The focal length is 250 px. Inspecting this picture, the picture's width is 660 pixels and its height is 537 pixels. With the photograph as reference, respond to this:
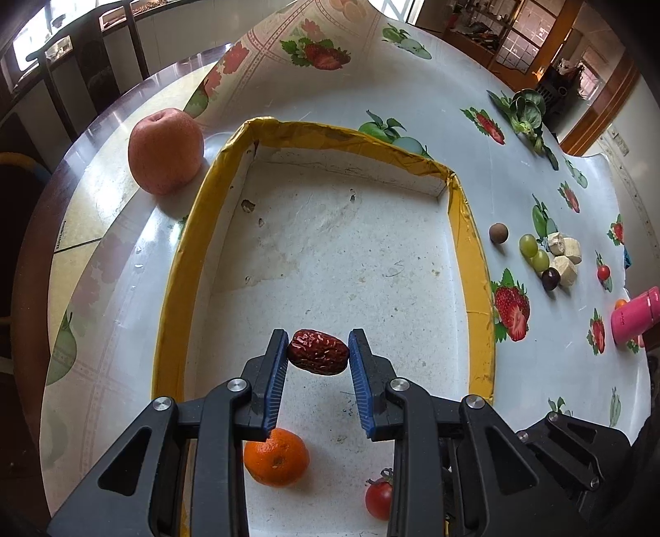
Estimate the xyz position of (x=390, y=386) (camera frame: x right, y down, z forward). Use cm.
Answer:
(2.4, 3.8, 7.5)

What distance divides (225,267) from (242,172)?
0.252 feet

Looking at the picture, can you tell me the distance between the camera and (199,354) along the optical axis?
0.459 feet

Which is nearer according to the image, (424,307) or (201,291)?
(201,291)

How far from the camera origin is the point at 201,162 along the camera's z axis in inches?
7.50

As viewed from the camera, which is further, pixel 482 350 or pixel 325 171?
pixel 325 171

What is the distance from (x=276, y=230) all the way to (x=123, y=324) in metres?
0.136

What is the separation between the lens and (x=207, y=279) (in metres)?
0.149

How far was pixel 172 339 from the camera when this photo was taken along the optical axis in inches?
4.28

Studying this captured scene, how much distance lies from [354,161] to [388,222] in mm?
59

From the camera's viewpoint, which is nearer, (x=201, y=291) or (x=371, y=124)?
(x=201, y=291)

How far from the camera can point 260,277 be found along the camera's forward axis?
6.56 inches

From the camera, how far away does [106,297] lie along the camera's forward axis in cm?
14.2

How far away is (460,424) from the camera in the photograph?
0.059 m

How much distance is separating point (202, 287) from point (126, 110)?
409 millimetres

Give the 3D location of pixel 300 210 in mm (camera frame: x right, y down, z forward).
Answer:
(-13, -47, 191)

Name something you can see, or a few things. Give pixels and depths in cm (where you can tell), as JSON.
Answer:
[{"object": "wrinkled red date", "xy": [318, 352], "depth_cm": 10.9}, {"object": "mandarin", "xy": [275, 457], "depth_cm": 10.1}, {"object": "apple", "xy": [165, 151], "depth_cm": 14.9}, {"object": "pink bottle", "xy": [635, 316]}, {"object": "cherry tomato", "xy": [378, 500]}, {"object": "dark grape", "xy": [551, 279]}]

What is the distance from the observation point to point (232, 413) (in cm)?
6.6
